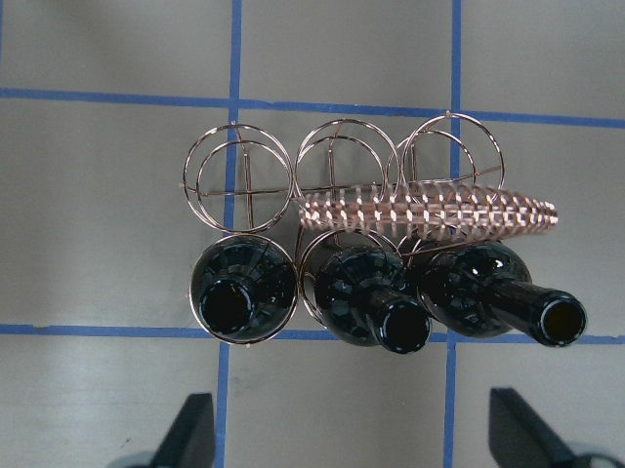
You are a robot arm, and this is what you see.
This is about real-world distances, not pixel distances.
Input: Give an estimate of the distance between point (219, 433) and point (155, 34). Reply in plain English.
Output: Best guess: 0.42 metres.
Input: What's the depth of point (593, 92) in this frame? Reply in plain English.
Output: Roughly 0.50 metres.
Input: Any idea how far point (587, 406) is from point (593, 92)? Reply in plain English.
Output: ~0.34 metres
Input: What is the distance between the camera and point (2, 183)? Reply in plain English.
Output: Roughly 0.45 metres.
